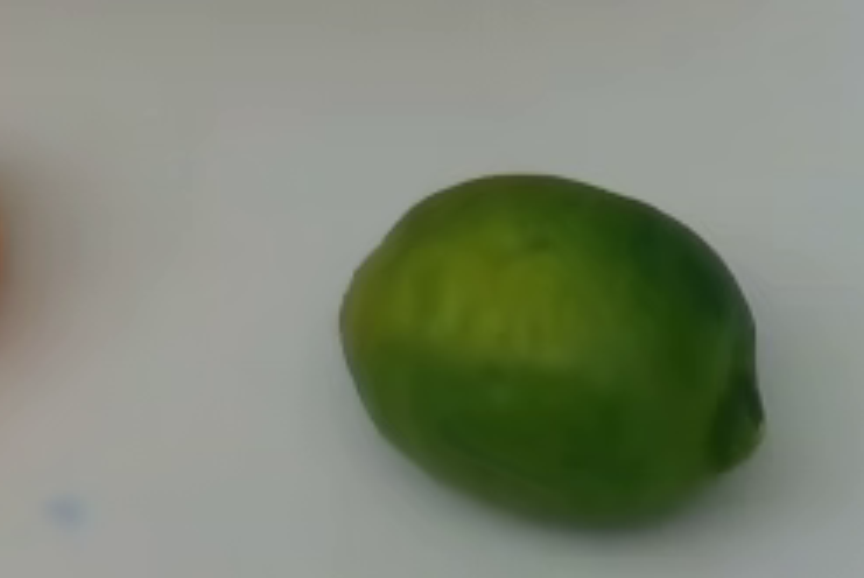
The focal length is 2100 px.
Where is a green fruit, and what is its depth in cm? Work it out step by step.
Position in the image: (543, 334)
Opposite edges: (355, 282), (760, 417)
Apparent size = sqrt((760 - 355)^2 + (417 - 282)^2) = 427 px
Physical size: about 8.2 cm
Distance from the camera = focal length * physical size / apparent size = 2100 * 8.2 / 427 = 40.3 cm
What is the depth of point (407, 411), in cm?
39.9
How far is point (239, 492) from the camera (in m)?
0.432
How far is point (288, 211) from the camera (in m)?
0.483
